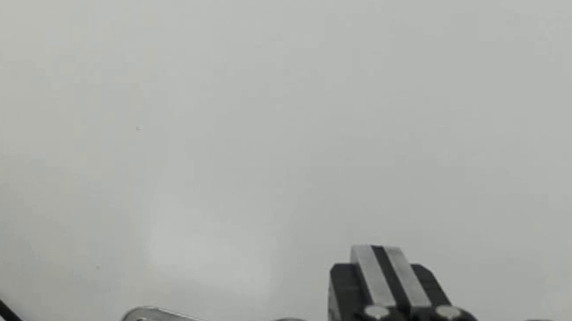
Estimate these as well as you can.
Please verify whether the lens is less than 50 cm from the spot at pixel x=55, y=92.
Yes.

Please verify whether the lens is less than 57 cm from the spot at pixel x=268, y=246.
Yes.

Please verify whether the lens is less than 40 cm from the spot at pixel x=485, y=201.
Yes.

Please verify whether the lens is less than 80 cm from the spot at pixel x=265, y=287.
Yes.

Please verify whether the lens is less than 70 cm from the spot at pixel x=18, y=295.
Yes.

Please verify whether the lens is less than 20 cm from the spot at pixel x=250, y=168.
No.

